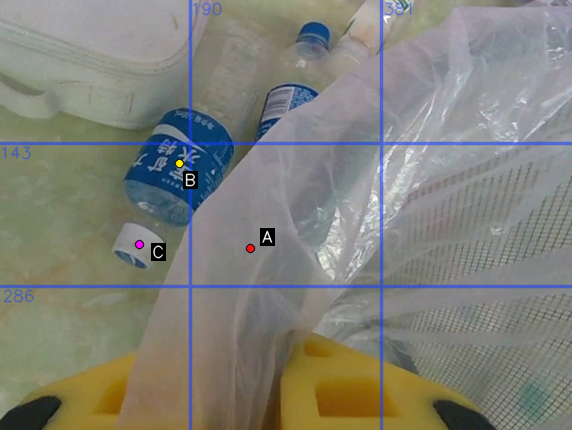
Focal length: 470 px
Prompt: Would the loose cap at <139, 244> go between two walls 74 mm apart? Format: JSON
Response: {"answer": true}

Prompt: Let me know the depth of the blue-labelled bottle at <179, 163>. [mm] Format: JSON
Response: {"answer_mm": 325}

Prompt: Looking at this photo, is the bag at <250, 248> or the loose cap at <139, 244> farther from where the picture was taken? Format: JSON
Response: {"answer": "loose cap"}

